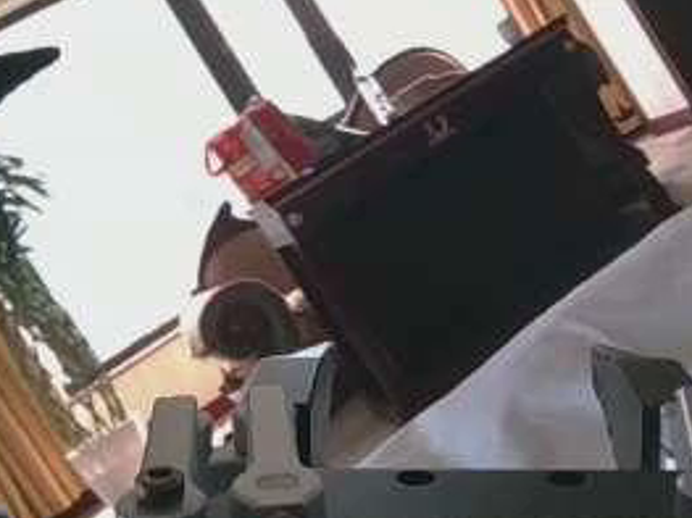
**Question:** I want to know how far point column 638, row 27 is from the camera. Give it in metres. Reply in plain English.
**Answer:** From the viewpoint of this photo, point column 638, row 27 is 4.830 metres away.

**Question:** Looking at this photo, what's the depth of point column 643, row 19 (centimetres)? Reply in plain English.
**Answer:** The distance between the lens and point column 643, row 19 is 468.6 centimetres.

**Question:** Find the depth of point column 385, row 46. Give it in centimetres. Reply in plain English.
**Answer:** The z-distance from the camera to point column 385, row 46 is 526.7 centimetres.

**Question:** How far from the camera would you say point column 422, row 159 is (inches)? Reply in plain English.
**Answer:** The range from the camera to point column 422, row 159 is 124.7 inches.

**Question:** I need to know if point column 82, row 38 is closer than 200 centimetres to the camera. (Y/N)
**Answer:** N

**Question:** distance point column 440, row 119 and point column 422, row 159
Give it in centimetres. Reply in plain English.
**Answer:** The straight-line distance between point column 440, row 119 and point column 422, row 159 is 14.6 centimetres.

